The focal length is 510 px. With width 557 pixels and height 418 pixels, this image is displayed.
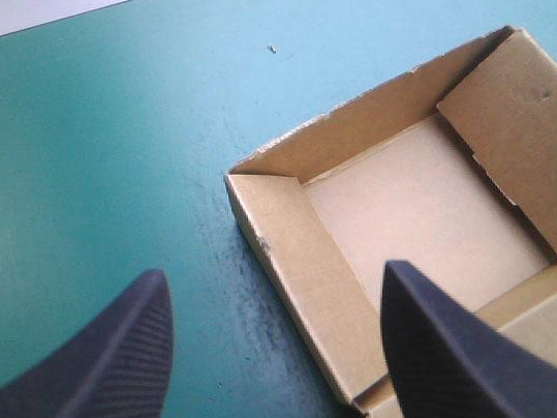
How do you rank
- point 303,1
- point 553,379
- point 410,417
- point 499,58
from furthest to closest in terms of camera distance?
point 303,1, point 499,58, point 410,417, point 553,379

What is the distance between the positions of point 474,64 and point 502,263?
0.550ft

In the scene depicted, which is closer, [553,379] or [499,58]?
[553,379]

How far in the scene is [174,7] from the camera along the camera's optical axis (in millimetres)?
552

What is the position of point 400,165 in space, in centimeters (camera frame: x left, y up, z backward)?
(-11.2, 4.1, -47.2)

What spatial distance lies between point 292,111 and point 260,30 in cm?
10.7

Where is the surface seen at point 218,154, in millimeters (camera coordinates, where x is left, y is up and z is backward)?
(58, 52, -487)

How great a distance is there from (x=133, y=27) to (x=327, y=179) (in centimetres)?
27.5

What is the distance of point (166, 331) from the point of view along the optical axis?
115 mm

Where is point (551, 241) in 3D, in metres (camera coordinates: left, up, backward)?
(-0.223, -0.026, -0.430)

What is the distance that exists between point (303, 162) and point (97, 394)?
36.1cm

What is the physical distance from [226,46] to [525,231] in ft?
1.11

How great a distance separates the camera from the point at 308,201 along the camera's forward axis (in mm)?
446

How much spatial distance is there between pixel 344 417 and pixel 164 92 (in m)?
0.34

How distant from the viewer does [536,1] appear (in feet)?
1.78

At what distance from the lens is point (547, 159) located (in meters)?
0.40

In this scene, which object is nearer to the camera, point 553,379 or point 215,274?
point 553,379

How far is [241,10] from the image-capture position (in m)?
0.55

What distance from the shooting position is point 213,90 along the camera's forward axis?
1.682ft

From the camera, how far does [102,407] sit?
7.8 centimetres

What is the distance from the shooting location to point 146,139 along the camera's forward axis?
0.49 metres

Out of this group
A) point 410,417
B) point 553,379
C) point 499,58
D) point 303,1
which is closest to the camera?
point 553,379

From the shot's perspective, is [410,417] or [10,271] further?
[10,271]
